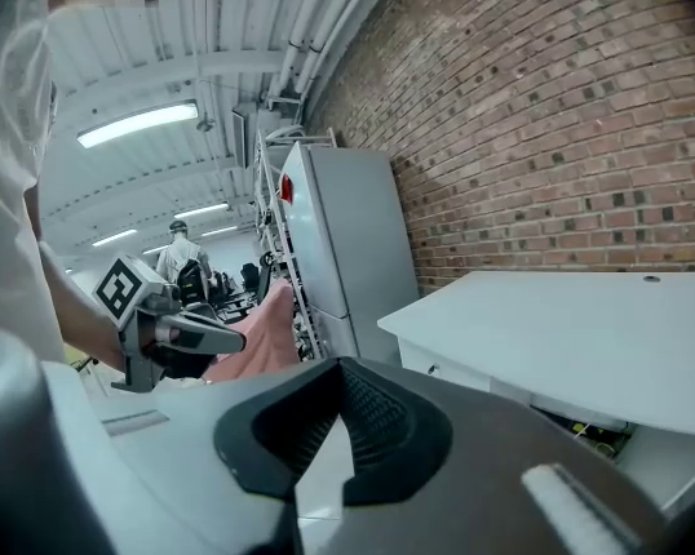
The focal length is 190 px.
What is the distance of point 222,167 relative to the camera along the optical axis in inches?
102.89

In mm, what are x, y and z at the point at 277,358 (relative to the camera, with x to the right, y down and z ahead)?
(-423, 494, 1108)

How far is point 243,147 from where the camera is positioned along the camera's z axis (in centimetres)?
215.5

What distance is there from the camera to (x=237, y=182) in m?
3.28

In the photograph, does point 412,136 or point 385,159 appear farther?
point 385,159

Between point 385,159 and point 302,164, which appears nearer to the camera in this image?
point 302,164

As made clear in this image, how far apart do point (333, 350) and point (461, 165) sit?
1.24m

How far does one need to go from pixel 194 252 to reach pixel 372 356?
1.86m

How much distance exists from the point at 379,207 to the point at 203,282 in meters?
1.58

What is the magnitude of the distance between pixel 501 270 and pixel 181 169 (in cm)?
415.5

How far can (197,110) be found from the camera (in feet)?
3.70

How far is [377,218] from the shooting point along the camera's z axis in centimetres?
101.2

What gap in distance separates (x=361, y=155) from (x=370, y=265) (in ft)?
1.98

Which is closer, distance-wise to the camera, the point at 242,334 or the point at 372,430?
the point at 372,430

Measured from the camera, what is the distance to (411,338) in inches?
19.34

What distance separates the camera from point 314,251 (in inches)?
38.20

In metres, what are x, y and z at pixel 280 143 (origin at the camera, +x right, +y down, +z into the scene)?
(-0.532, -1.064, 1.309)

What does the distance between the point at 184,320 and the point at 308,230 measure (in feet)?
2.71

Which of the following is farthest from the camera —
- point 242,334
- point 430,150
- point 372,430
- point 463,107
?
point 430,150

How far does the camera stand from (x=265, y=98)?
5.224ft

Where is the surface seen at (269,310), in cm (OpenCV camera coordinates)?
(-45.4, 19.6, 108.8)

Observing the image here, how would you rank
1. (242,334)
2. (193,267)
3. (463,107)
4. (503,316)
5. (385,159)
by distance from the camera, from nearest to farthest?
(242,334), (503,316), (463,107), (385,159), (193,267)

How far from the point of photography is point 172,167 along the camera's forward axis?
7.330 feet
